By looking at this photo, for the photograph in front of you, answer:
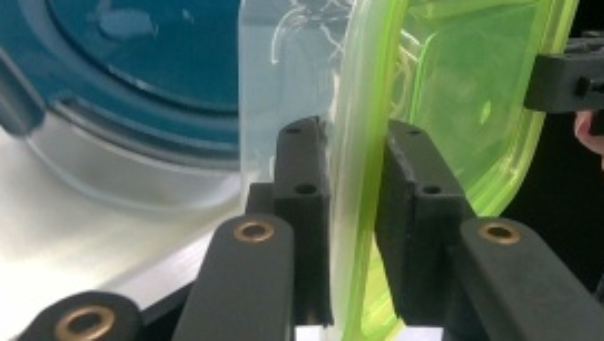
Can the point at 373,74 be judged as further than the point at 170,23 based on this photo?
No

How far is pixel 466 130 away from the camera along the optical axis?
0.206 meters

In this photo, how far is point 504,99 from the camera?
207 millimetres

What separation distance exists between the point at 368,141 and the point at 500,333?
0.159 feet

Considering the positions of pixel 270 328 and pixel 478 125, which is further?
pixel 478 125

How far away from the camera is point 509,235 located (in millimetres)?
77

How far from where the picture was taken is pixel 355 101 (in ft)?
0.322

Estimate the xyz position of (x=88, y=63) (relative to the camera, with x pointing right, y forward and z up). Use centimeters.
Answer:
(-7.9, 18.1, 3.9)

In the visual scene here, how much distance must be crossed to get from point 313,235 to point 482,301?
0.030 m

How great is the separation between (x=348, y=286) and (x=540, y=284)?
0.173 ft

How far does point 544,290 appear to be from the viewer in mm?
63

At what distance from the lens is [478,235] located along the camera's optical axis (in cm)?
7.6

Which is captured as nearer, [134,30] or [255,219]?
[255,219]

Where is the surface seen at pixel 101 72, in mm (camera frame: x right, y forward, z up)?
(-74, 181, 36)

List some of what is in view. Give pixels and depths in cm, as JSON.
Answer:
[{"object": "blue-lidded box", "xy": [112, 39], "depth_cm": 19.2}]

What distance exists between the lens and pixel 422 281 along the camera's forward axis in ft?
0.285

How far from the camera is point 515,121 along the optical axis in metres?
0.216
